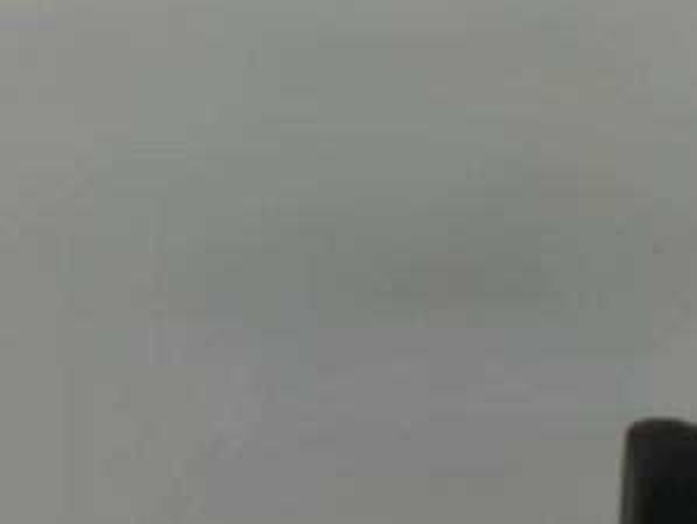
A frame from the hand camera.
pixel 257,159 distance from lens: 51.4 centimeters
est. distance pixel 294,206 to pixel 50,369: 9.9 centimeters
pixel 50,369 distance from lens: 48.8 centimeters
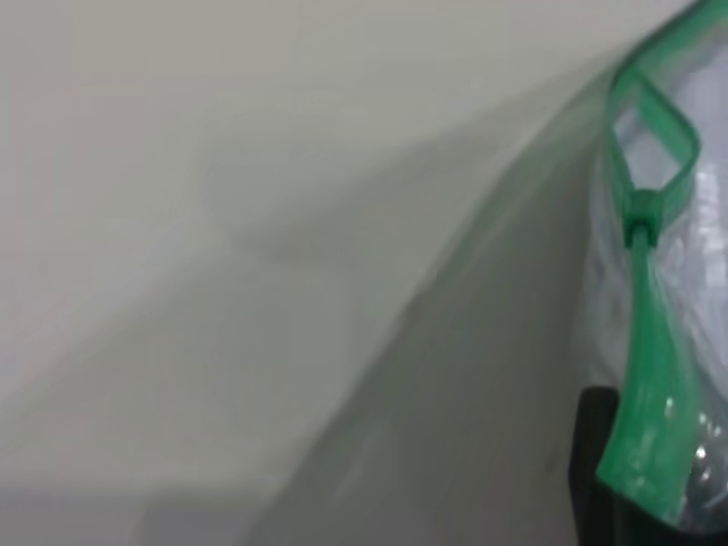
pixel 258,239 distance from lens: 17.8 centimeters
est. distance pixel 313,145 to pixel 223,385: 7.3 centimeters
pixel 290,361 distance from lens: 17.1 centimeters
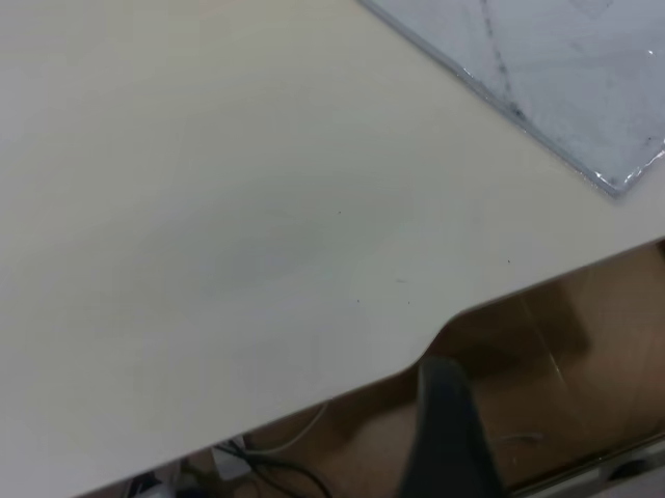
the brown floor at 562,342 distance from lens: 120.3 centimeters
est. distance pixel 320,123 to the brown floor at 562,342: 87.5 centimeters
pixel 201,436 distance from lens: 42.1 centimeters
